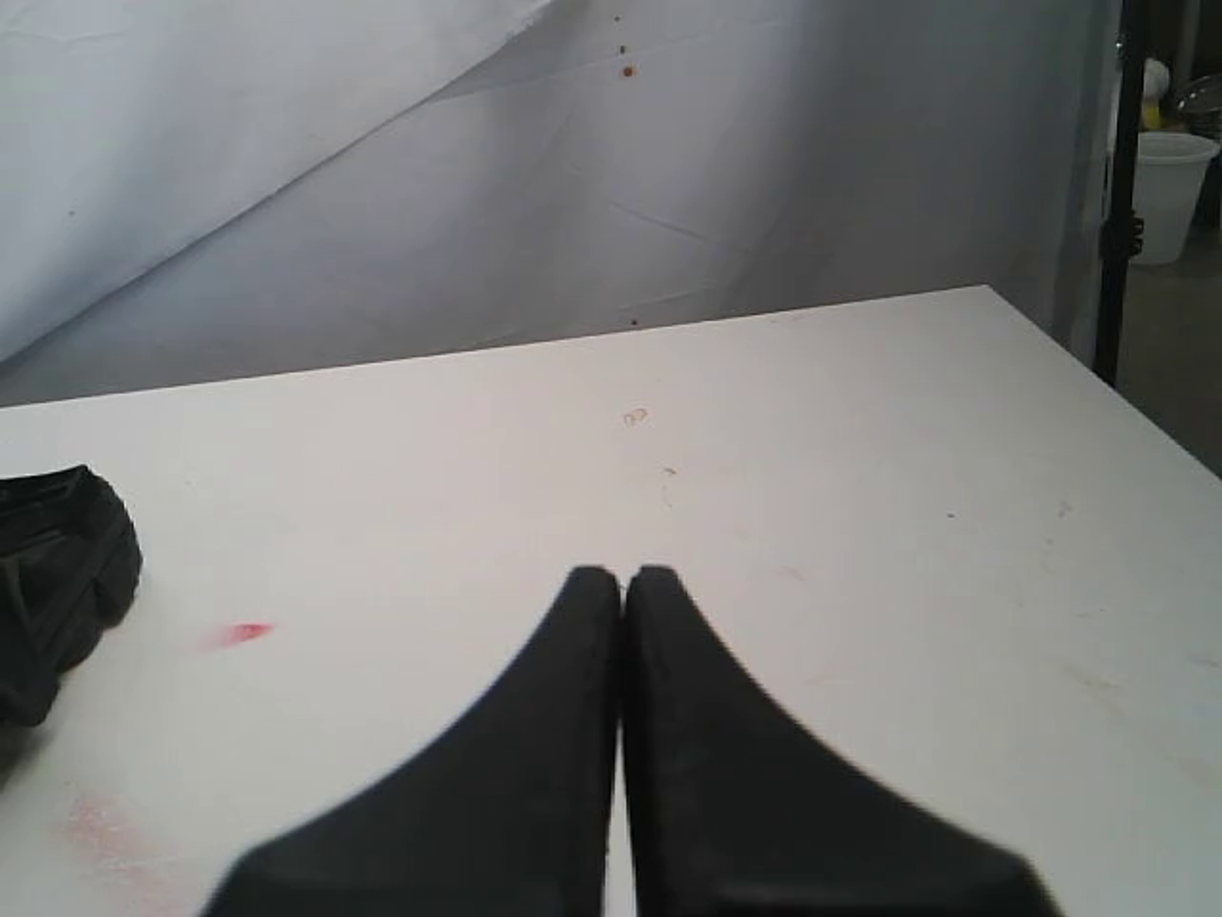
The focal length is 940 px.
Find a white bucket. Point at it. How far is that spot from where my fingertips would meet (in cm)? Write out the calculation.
Where the fingertips would meet: at (621, 685), depth ≈ 12.0 cm
White bucket: at (1173, 161), depth ≈ 241.4 cm
Ahead = object depth - fingertip depth = 241.4 - 12.0 = 229.4 cm
Right of the fingertips ≈ 143.2 cm
Down from the fingertips ≈ -69.3 cm
Total distance = √(ahead² + right² + down²) = √(229.4² + 143.2² + (-69.3)²) = 279.2 cm
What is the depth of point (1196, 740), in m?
0.338
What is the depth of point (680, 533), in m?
0.474
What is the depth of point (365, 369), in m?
0.684
